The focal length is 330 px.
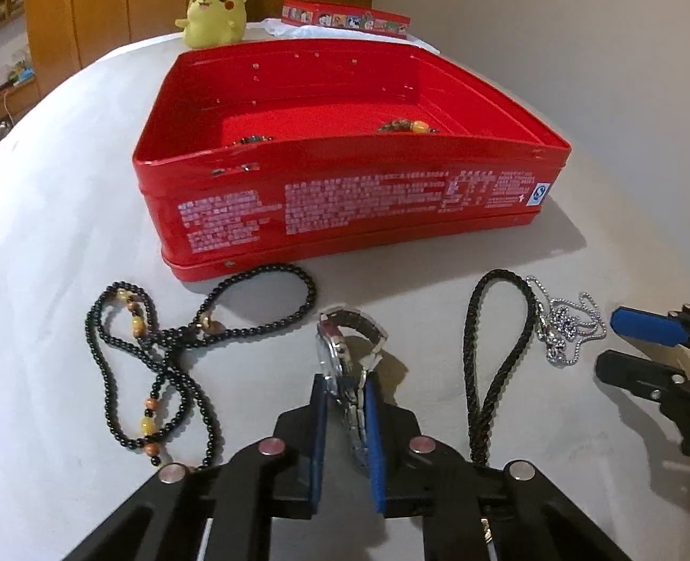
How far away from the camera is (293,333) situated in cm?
13.8

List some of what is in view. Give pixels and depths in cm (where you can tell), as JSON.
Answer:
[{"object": "silver wristwatch", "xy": [348, 347]}, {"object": "open red rectangular tin box", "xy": [345, 203], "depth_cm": 14.5}, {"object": "black beaded necklace", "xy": [159, 358]}]

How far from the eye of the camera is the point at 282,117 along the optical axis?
272mm

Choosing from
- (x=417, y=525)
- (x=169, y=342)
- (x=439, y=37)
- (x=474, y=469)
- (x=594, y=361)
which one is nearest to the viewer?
(x=474, y=469)

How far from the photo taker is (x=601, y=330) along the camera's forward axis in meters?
0.158

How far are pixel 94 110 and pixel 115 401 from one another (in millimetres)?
410

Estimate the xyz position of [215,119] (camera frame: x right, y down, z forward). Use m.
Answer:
(-0.119, -0.150, 0.259)

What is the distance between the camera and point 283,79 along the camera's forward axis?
278 millimetres

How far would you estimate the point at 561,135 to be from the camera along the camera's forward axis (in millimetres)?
401

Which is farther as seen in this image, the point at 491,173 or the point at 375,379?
the point at 491,173

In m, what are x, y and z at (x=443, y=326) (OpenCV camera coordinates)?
(0.046, 0.021, 0.148)

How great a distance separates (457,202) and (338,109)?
7.51 inches

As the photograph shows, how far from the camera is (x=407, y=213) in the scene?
162mm

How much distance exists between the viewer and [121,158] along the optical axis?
21.4 cm

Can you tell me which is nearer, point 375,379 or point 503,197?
point 375,379

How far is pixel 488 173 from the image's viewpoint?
0.158 m

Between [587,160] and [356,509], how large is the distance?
0.509 meters

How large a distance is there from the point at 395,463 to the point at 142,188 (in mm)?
128
